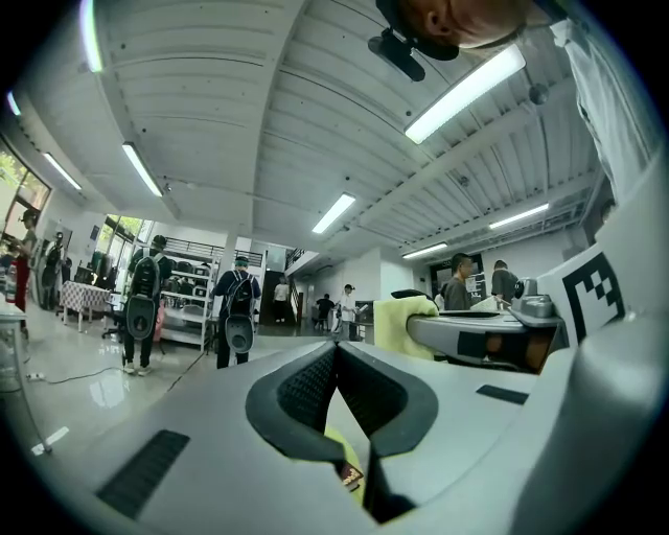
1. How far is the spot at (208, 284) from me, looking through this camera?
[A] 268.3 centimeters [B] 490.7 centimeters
A
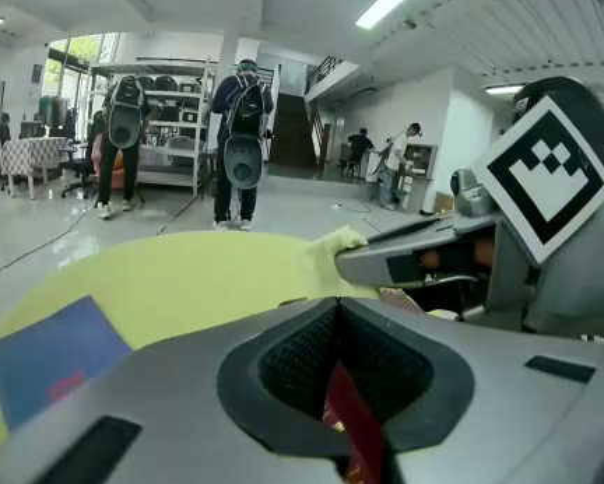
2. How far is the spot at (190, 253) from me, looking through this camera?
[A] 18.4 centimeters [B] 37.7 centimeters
B
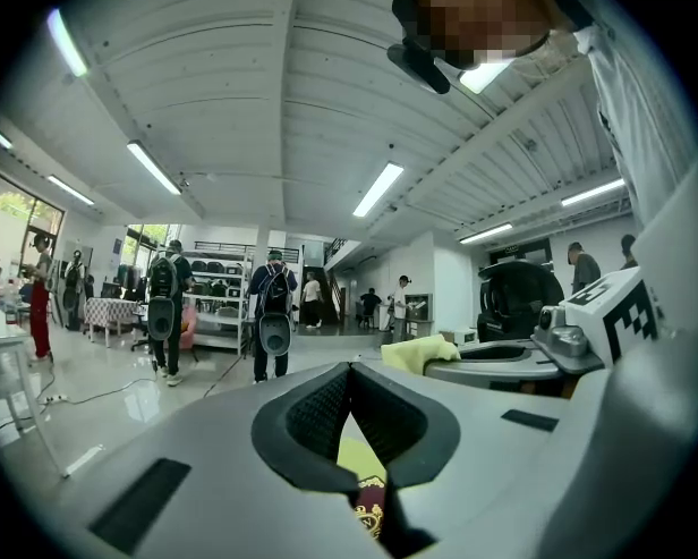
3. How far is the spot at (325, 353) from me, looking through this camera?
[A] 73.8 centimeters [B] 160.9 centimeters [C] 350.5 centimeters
C
